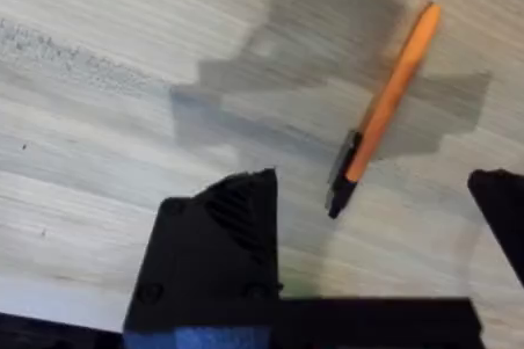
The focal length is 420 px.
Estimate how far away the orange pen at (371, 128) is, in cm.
26.0
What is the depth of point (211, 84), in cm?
23.4
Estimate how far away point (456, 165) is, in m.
0.283
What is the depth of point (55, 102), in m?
0.230
